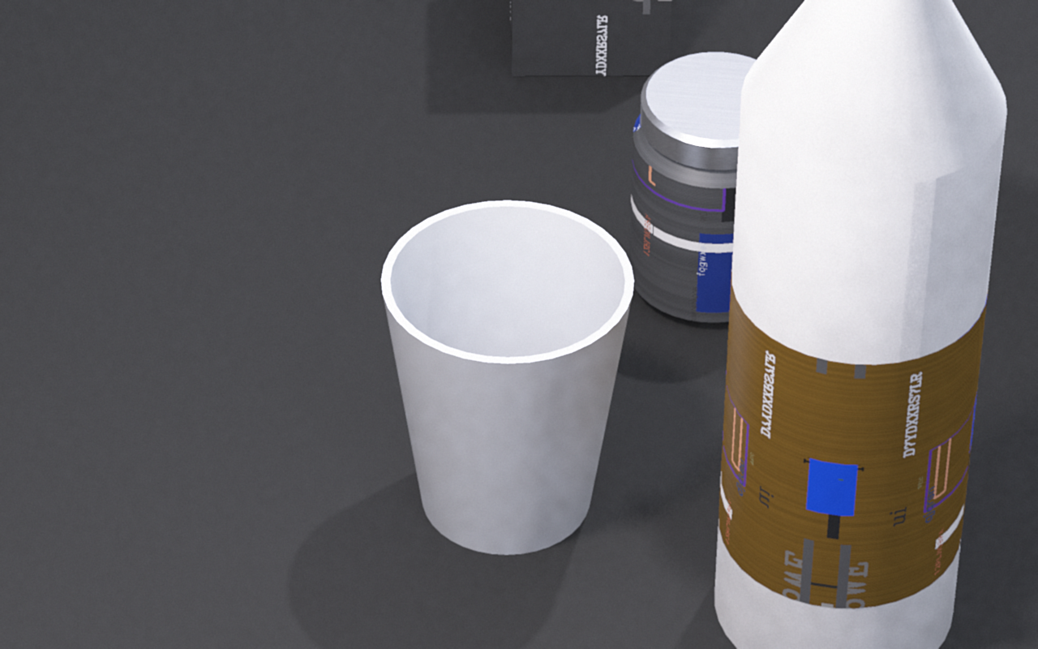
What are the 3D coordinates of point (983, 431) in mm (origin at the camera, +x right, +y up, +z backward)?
(180, -41, -1574)

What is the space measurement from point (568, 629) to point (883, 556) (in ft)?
0.425

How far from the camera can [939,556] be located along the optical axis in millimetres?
1447

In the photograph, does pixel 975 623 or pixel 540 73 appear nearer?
pixel 975 623

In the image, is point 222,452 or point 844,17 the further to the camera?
point 222,452

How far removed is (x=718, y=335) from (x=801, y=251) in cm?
27.2

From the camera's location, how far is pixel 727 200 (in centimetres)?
157.2

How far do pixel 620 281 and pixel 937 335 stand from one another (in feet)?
0.513

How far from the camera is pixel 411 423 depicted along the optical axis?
1.499 m

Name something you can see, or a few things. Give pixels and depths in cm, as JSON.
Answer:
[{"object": "cup", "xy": [500, 414], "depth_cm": 146.0}]

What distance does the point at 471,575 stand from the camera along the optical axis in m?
1.511

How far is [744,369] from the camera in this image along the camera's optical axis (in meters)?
1.402

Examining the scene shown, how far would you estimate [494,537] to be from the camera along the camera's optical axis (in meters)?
1.513

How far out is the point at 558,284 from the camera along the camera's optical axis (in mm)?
1520

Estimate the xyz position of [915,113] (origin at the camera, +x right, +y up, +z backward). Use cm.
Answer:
(12.8, 6.8, -131.4)

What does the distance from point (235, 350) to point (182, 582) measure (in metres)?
0.132

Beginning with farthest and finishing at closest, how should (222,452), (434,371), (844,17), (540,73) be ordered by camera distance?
1. (540,73)
2. (222,452)
3. (434,371)
4. (844,17)

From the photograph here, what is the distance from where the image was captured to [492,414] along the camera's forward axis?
1461 millimetres
